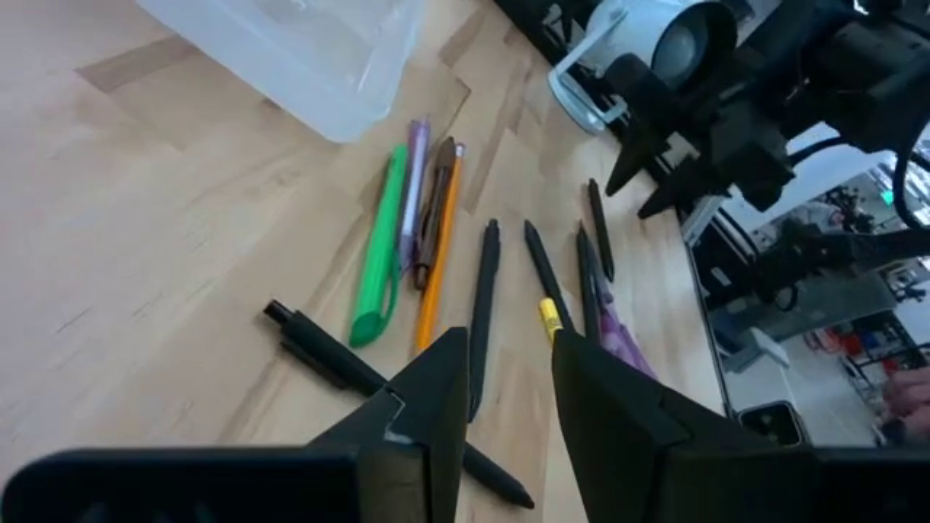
Question: Check whether the yellow marker at <547, 305> sits less than 31 centimeters away from the jaw tips.
Answer: Yep

Question: how far r the fingers from the black pen at <311, 346>
(Unit: centimeters) Reply in plain English.
Answer: The gap is 11.6 centimeters.

Question: Camera view: the green marker at <382, 262> left or right of the gripper? Reply in plain English.
Answer: It's left for the green marker at <382, 262>.

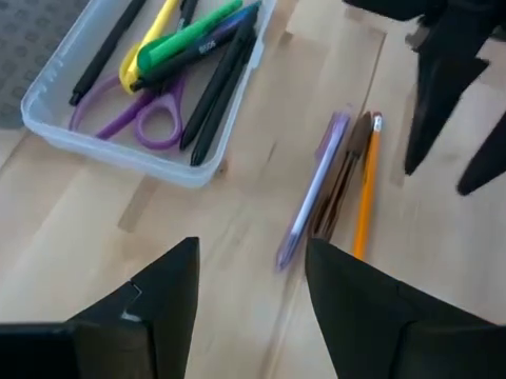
Question: Check whether the orange pencil at <377, 119> sits less than 15 centimeters away from the jaw tips.
Answer: Nope

Question: how far r the fingers from the black pen at <91, 74>
(Unit: centimeters) Reply in plain English.
Answer: The gap is 23.6 centimeters.

Question: Camera view: the green marker at <169, 45> left or right of the gripper? Reply in plain English.
Answer: It's left for the green marker at <169, 45>.

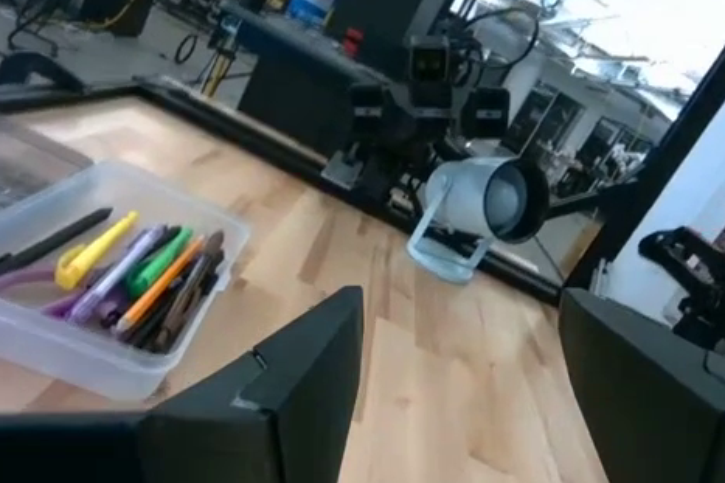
Question: Check whether the purple pen at <142, 246> sits less than 70 centimeters away from the jaw tips.
Answer: Yep

